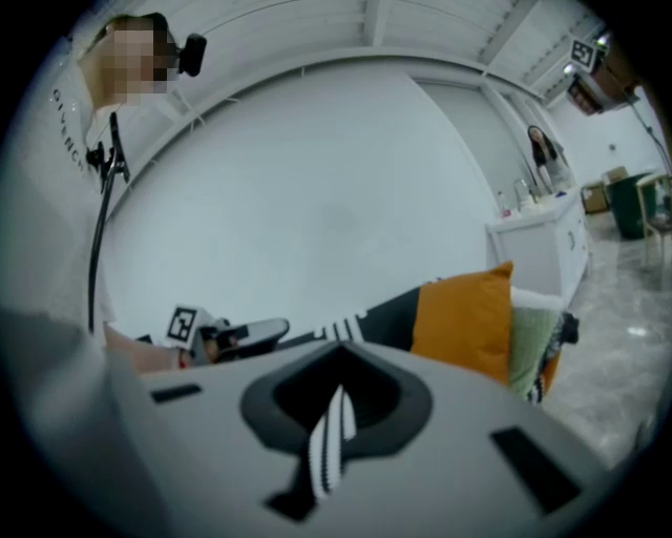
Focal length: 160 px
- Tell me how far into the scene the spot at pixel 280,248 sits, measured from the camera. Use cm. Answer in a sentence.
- The estimated depth of the spot at pixel 280,248 from the camera is 90.9 centimetres.
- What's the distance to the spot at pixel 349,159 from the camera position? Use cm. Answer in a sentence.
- In this image, the depth of the spot at pixel 349,159 is roughly 90.6 centimetres.
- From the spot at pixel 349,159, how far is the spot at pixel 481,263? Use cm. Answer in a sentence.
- Going straight from the spot at pixel 349,159 to the spot at pixel 481,263 covers 114.7 centimetres.
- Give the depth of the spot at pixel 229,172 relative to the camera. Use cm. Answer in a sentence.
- Measured from the camera, the spot at pixel 229,172 is 92.0 centimetres away.
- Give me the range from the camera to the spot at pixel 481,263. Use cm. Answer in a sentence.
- In camera coordinates, the spot at pixel 481,263 has a depth of 88.2 centimetres.
